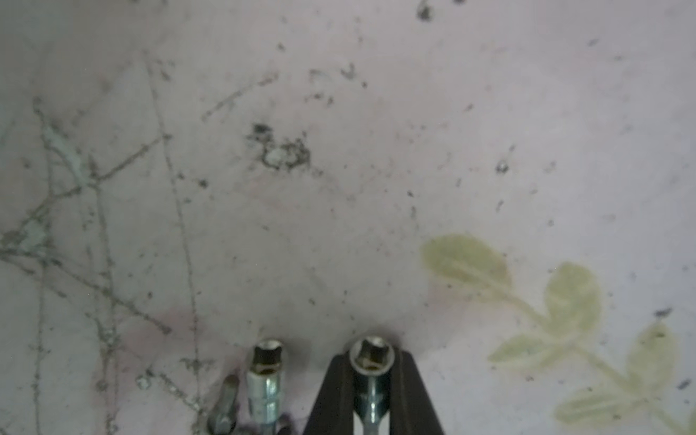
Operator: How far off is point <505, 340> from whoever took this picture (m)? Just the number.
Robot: 0.097
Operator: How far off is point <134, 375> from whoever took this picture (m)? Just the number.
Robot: 0.109
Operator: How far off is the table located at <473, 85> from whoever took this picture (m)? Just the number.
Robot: 0.066
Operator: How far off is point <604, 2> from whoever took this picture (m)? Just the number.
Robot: 0.058
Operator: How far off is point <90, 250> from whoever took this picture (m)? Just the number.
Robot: 0.090
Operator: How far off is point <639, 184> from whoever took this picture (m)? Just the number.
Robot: 0.074
